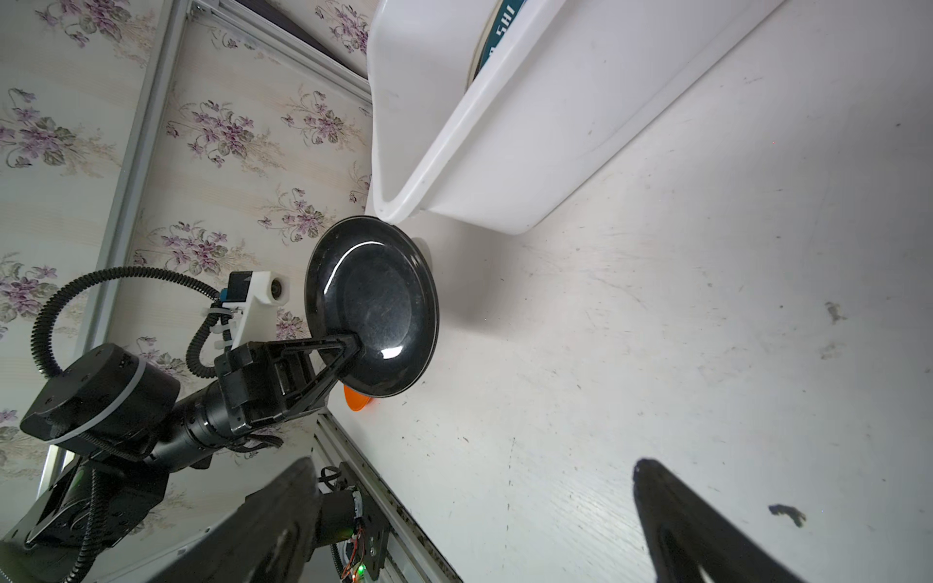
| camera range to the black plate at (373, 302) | 0.311 metres |
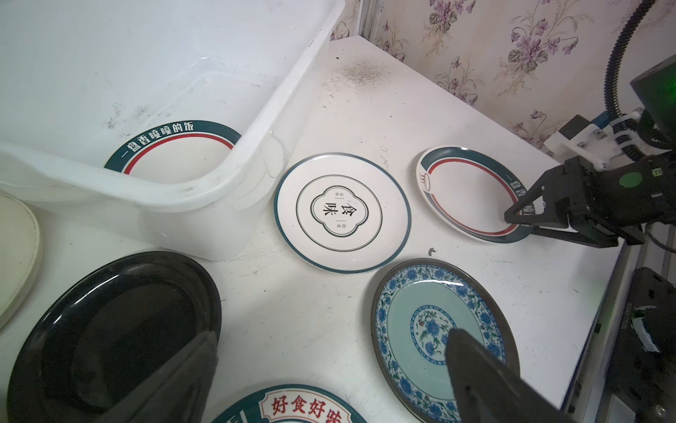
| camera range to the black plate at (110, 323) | 0.218 metres |
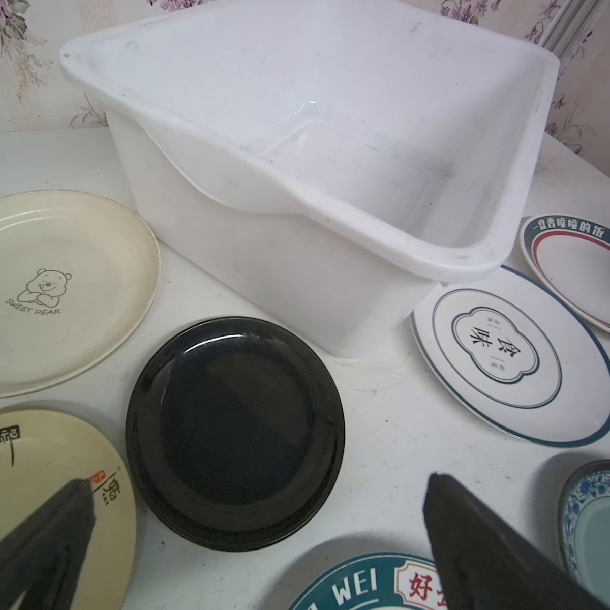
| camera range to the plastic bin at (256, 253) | 0.243 metres |
